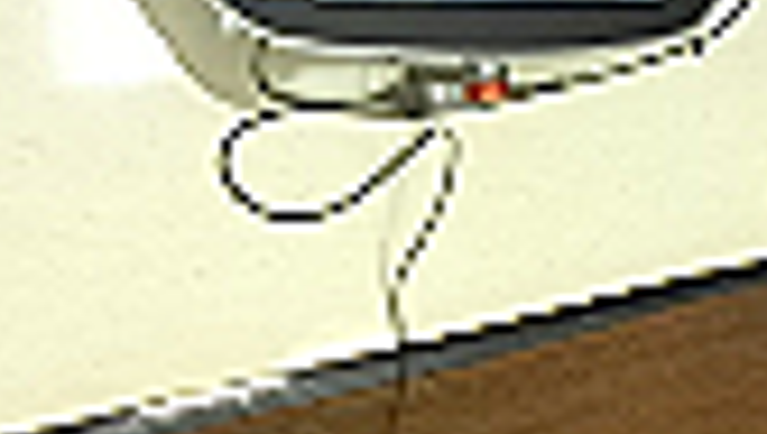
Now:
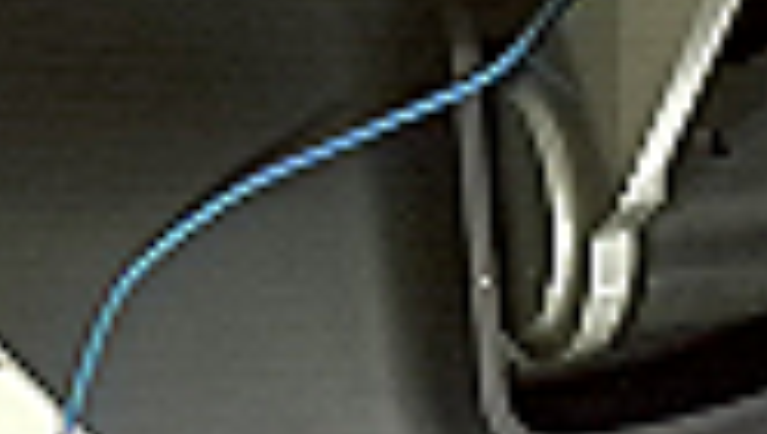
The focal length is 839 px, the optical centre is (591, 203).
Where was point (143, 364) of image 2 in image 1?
out of view
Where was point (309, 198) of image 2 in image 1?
out of view
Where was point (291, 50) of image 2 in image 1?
out of view
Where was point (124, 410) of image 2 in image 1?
out of view
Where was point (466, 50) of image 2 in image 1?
out of view
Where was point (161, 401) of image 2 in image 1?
out of view
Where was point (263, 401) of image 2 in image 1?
out of view
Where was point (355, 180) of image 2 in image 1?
out of view
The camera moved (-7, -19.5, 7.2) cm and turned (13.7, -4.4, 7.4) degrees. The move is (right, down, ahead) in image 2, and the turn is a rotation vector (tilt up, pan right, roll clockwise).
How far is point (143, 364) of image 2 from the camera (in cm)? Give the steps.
In image 1: out of view, so can't triangulate
Estimated depth ~ 30.0 cm
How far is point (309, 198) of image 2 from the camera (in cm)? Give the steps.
In image 1: out of view, so can't triangulate
Estimated depth ~ 32.3 cm
